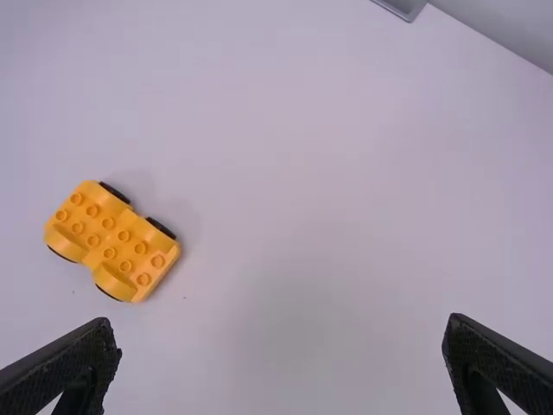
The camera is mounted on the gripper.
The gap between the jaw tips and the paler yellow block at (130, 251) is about 18.8 centimetres.
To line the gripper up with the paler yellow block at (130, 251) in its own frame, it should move 11.0 centimetres left and 6.1 centimetres down.
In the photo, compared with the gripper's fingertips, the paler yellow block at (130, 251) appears higher.
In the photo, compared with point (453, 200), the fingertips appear lower.
